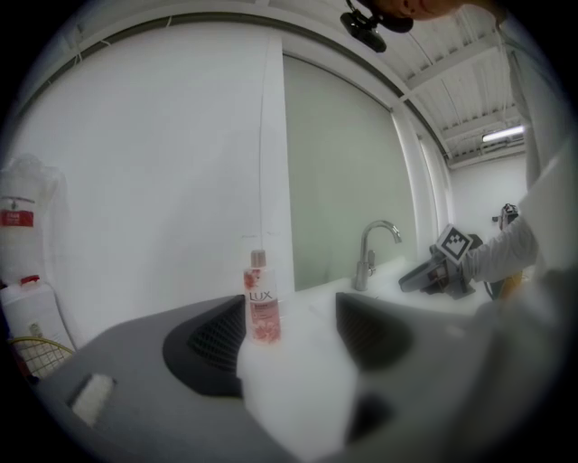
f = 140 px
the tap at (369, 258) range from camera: 0.498 m
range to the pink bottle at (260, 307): 0.252 m
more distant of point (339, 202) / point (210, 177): point (339, 202)
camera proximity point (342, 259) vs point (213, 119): point (213, 119)
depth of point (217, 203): 0.345 m
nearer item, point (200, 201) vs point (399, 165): point (200, 201)
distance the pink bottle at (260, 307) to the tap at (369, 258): 0.454 m
